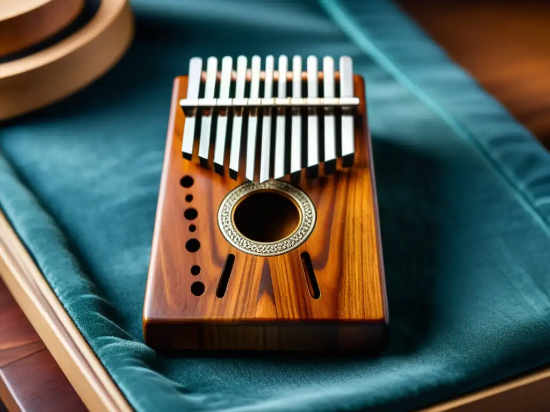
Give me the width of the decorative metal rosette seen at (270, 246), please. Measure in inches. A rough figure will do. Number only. 2
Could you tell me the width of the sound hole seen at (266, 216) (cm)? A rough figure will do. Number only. 4
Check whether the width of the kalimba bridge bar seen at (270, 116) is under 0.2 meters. yes
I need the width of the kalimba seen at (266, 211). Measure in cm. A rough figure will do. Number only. 12
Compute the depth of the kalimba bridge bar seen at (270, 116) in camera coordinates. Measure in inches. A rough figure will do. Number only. 21
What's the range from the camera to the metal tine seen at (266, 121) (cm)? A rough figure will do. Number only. 53
